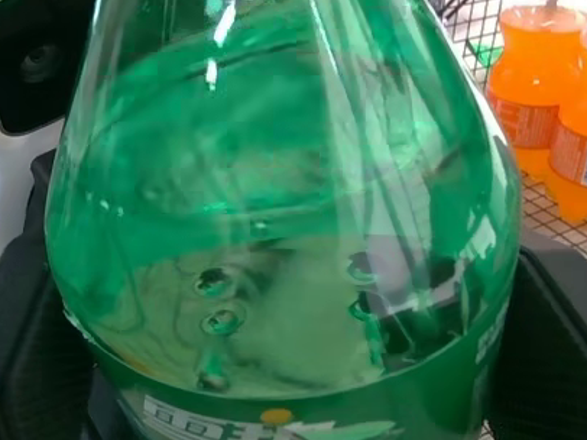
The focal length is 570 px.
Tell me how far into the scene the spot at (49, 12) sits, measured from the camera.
It's roughly 0.10 m from the lens.
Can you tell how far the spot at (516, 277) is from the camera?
It's about 0.08 m away.
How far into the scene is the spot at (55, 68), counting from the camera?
0.10 m from the camera.
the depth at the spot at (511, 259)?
About 0.07 m.
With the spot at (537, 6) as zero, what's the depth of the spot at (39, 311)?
Around -0.31 m, I think.
